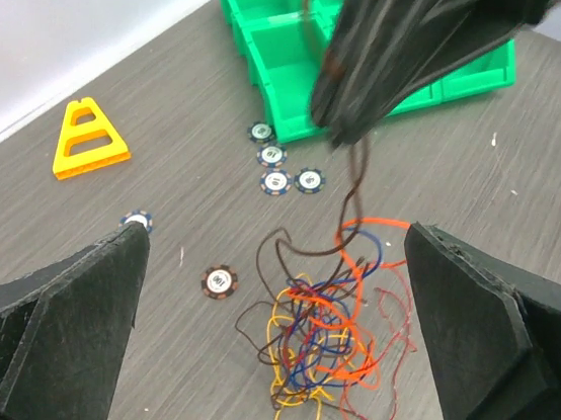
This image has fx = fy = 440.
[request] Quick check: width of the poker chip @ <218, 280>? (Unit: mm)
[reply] The physical width of the poker chip @ <218, 280> comes out to 41 mm.
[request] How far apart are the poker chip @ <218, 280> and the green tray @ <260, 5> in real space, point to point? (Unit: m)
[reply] The real-world distance between the poker chip @ <218, 280> and the green tray @ <260, 5> is approximately 0.518 m.
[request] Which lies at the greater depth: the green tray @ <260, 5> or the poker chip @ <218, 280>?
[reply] Between the green tray @ <260, 5> and the poker chip @ <218, 280>, the object deeper in the scene is the green tray.
